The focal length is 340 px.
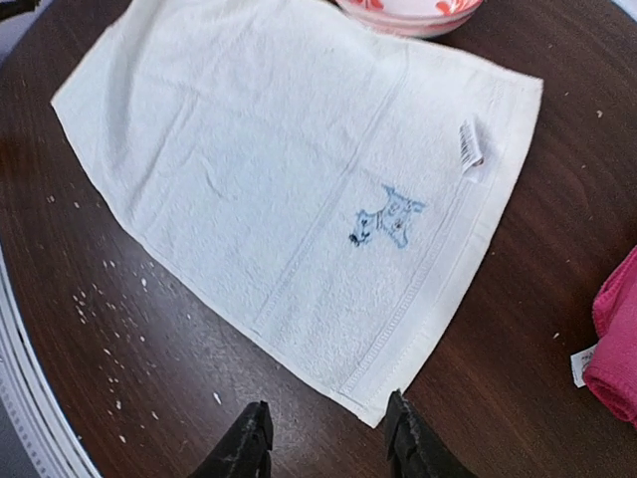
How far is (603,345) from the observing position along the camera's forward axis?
0.140 metres

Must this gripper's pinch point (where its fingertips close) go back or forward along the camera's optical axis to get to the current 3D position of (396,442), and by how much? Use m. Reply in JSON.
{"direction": "back", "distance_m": 0.020}

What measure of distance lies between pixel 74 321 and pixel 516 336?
356 millimetres

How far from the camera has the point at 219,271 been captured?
0.222 m

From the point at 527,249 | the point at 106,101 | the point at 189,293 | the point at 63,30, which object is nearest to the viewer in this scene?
the point at 527,249

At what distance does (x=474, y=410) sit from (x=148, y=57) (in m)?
0.408

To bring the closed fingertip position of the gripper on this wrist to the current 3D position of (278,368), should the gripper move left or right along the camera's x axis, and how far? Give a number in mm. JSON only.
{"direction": "left", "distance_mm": 31}

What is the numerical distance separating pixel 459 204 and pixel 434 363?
10.0 centimetres

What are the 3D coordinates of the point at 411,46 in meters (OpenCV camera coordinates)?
(0.066, -0.142, 0.218)

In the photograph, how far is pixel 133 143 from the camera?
0.256 meters

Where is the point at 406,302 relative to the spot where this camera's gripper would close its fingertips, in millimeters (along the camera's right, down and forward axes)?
(49, -15, 106)

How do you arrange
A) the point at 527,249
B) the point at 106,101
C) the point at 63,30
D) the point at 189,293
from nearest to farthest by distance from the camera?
the point at 527,249 < the point at 189,293 < the point at 106,101 < the point at 63,30

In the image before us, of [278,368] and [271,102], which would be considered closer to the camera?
[278,368]

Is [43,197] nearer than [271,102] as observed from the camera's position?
No

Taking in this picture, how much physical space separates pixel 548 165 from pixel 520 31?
0.402 ft

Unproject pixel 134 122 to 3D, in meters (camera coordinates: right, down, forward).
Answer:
(-0.170, -0.103, 0.260)

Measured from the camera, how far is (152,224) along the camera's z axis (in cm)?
23.9

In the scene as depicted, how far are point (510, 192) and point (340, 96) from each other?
133 mm

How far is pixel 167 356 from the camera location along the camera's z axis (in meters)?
0.222

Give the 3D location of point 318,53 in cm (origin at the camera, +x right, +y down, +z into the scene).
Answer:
(-0.4, -14.2, 23.5)

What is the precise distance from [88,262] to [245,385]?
18.0cm

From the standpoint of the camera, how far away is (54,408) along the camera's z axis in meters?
0.239

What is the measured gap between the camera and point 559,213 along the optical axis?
18.7cm

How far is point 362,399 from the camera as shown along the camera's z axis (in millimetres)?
194

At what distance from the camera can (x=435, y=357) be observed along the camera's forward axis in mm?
190

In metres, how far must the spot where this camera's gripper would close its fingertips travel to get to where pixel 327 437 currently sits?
0.127

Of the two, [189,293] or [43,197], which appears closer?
[189,293]
